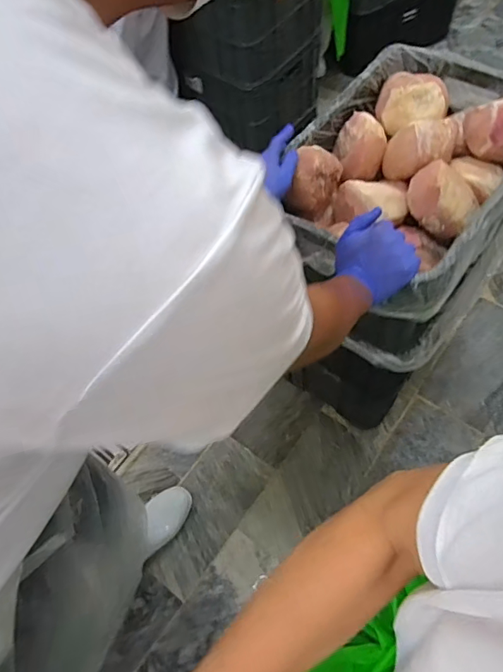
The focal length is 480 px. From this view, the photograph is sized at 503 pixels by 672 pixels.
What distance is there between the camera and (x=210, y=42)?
1.221m

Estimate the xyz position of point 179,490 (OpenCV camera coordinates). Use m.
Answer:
(-0.189, 0.405, 1.253)

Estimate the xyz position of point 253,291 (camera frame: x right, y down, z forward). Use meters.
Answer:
(0.001, -0.021, 0.219)

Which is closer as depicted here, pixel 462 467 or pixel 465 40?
pixel 462 467

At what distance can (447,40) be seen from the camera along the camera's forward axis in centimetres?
190.7

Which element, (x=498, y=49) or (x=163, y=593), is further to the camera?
(x=498, y=49)

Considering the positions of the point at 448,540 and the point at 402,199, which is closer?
the point at 448,540

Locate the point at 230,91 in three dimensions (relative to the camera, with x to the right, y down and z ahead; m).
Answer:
(-0.057, -0.676, 1.318)

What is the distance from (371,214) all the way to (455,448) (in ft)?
2.765

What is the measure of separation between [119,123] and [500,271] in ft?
5.122

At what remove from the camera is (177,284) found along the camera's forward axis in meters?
0.181

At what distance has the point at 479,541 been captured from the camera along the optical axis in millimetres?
215

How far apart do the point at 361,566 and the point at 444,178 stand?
0.650 metres

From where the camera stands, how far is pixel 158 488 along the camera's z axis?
1312mm

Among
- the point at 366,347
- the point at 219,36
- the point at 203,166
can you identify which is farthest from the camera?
the point at 219,36

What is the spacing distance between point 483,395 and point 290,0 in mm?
1160

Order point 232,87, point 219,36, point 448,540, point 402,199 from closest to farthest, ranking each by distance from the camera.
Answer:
point 448,540 → point 402,199 → point 219,36 → point 232,87

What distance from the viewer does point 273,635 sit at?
0.277m

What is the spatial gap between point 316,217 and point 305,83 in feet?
2.550

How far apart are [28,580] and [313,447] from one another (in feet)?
2.931

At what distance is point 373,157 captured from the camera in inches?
34.36

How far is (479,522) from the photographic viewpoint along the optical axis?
219 millimetres

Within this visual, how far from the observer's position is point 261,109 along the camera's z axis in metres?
1.359
